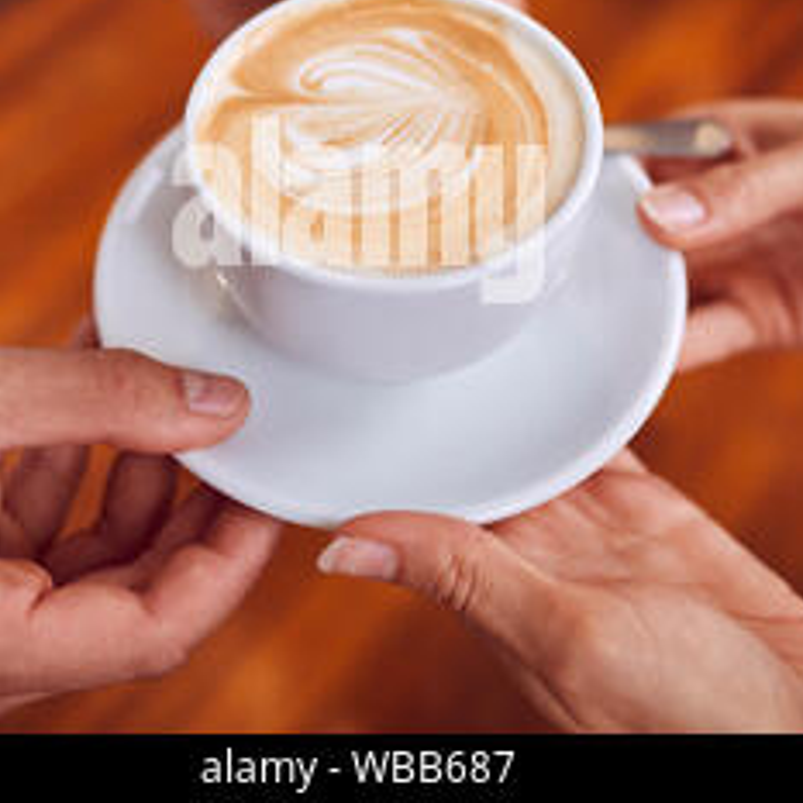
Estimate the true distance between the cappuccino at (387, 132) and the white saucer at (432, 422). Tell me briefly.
Somewhere around 2.9 inches.
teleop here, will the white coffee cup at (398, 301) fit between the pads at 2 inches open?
no
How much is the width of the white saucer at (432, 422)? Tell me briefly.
I'd estimate 5.5 inches.
